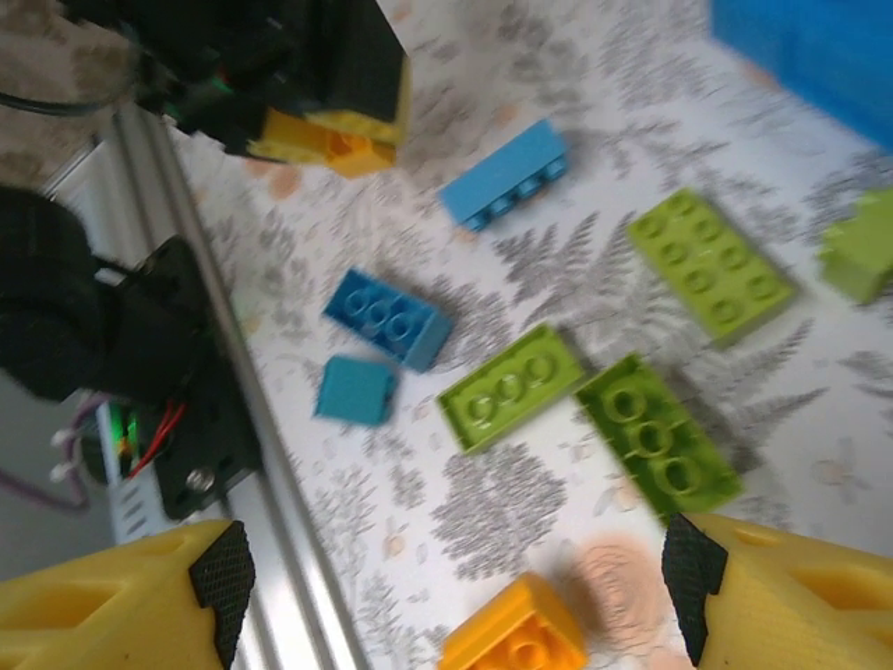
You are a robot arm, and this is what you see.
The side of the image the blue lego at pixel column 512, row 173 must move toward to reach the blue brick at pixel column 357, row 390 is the left.
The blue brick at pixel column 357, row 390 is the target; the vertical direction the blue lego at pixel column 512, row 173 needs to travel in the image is down.
